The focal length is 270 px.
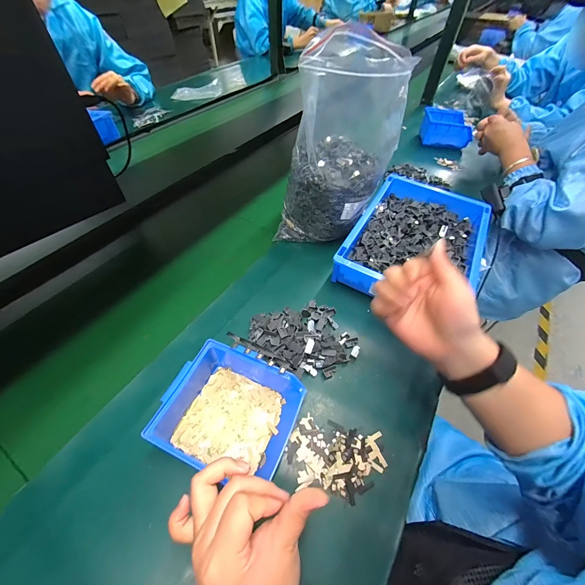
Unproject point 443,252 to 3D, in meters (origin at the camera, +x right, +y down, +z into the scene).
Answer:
(0.150, -0.040, 0.271)

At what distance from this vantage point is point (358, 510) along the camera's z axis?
0.292 m

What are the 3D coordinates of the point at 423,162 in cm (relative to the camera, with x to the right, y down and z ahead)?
(39.7, -39.4, 82.7)

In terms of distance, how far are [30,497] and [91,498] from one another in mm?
61

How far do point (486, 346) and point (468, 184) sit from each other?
2.142 ft

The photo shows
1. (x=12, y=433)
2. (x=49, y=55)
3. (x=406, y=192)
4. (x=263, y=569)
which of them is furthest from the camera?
(x=406, y=192)

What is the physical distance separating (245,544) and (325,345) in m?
0.251

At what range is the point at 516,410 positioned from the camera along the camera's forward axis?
0.869ft

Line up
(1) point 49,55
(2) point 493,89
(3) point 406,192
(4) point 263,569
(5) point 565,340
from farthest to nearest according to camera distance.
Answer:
(5) point 565,340, (2) point 493,89, (3) point 406,192, (1) point 49,55, (4) point 263,569

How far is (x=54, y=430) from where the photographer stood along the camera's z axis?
1.104ft

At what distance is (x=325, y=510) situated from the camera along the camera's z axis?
0.290m

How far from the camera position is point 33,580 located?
26.0cm

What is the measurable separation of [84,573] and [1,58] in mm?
643

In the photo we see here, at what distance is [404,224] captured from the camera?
51.9 cm

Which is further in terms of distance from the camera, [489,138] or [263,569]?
[489,138]

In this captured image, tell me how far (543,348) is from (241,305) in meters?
1.542

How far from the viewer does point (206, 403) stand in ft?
1.121

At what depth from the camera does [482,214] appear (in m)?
0.533

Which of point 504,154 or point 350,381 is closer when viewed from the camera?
point 350,381

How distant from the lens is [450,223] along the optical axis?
1.771 feet

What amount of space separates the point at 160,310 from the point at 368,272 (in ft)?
1.130

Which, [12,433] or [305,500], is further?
[12,433]

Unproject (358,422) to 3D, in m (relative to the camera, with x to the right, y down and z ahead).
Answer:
(0.084, 0.165, 0.348)
